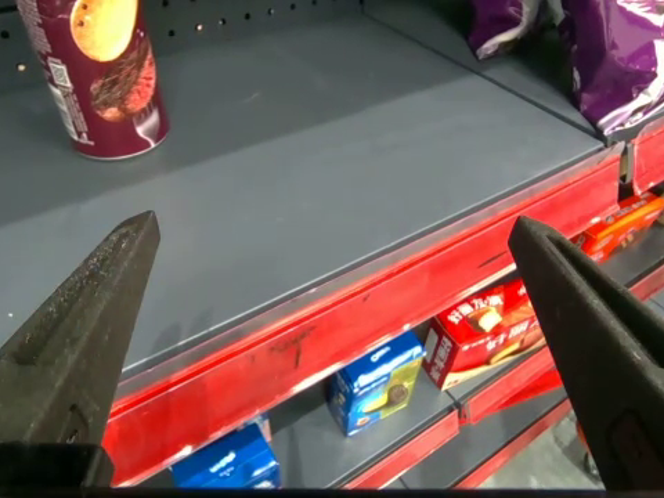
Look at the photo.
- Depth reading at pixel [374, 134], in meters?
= 0.32
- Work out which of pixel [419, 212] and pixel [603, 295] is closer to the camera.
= pixel [603, 295]
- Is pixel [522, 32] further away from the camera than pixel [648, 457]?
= Yes
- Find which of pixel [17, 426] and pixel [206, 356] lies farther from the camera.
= pixel [206, 356]
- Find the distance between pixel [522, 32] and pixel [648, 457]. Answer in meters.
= 0.41
